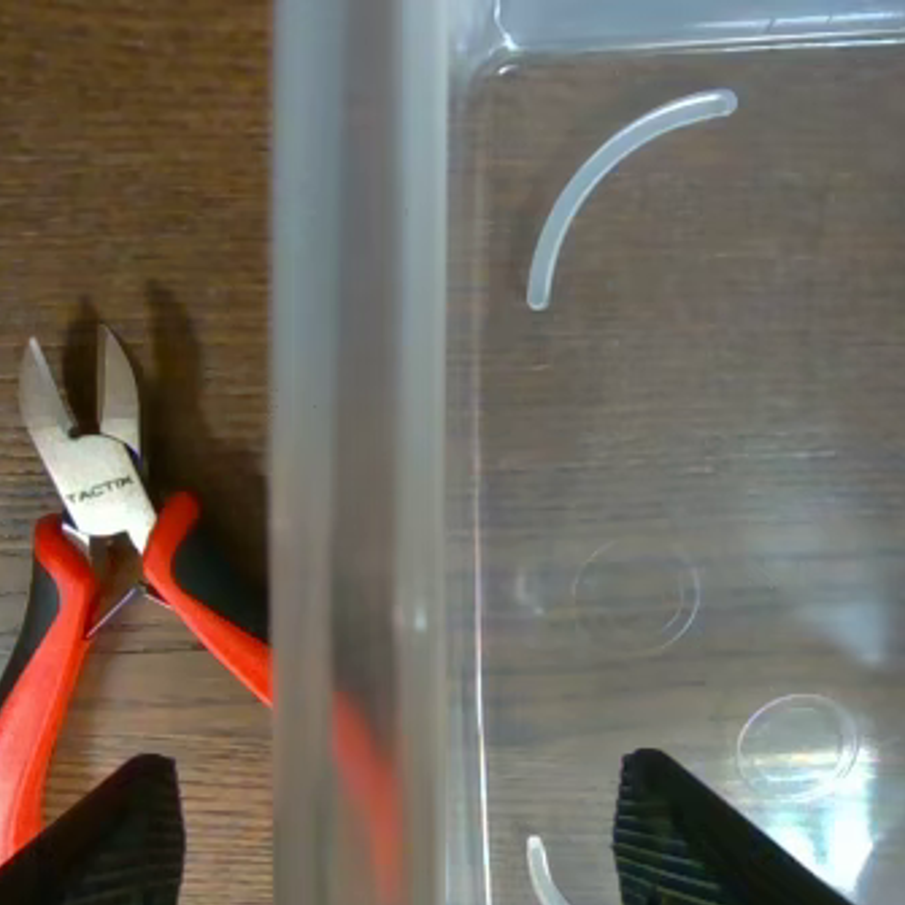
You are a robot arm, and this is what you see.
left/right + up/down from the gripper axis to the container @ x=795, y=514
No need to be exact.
0.06 metres to the right, 0.01 metres up
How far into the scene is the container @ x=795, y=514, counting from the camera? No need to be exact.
0.14 metres
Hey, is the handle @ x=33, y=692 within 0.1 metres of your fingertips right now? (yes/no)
Yes
